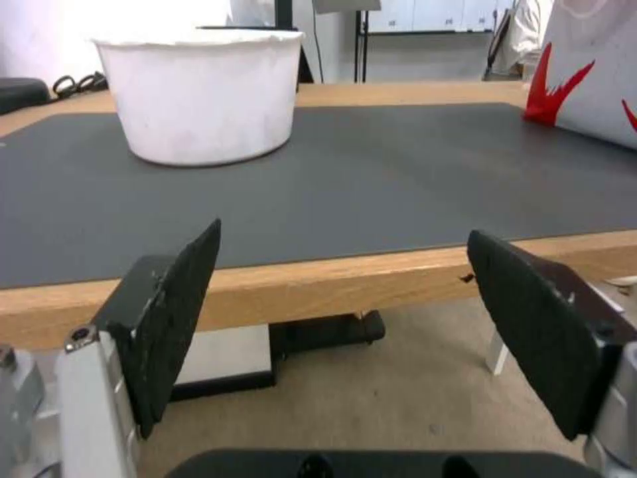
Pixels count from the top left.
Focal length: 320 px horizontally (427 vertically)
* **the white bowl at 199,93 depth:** 30.0 cm
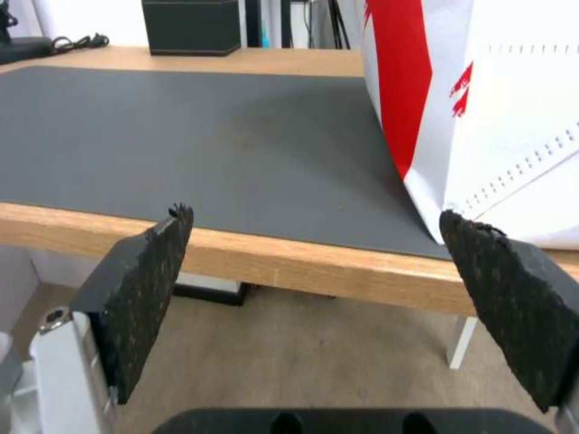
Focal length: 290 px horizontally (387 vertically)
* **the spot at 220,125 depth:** 39.7 cm
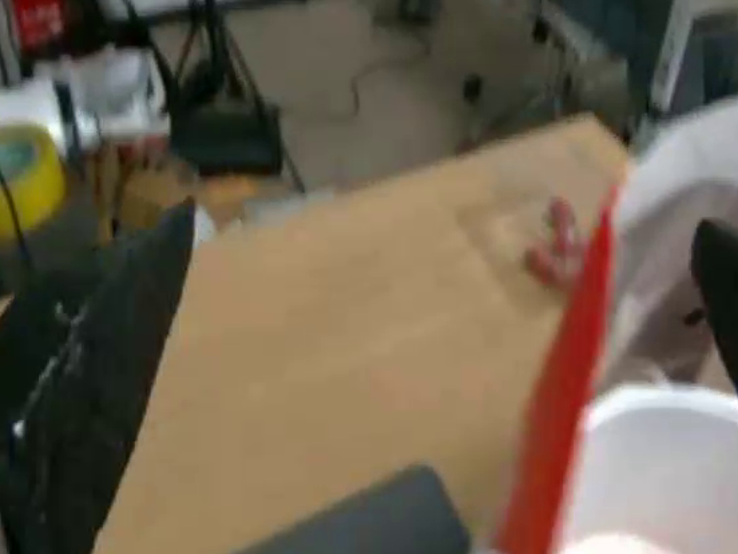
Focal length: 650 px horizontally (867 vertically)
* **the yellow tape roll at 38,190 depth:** 82.5 cm
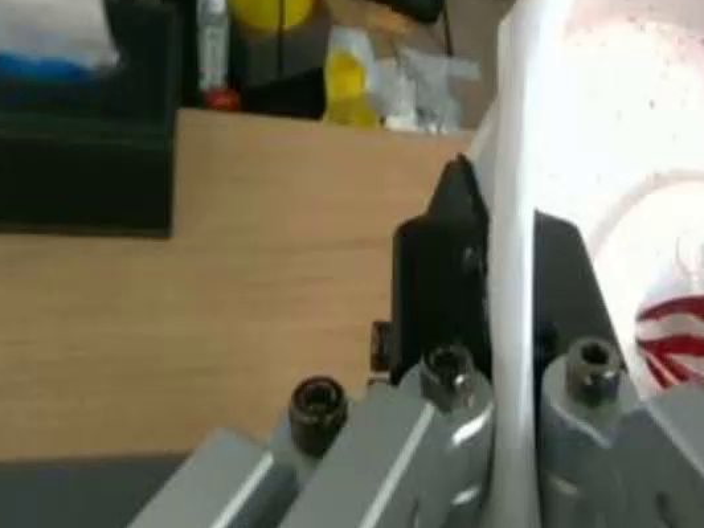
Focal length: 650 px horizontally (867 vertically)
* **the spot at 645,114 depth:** 20.0 cm
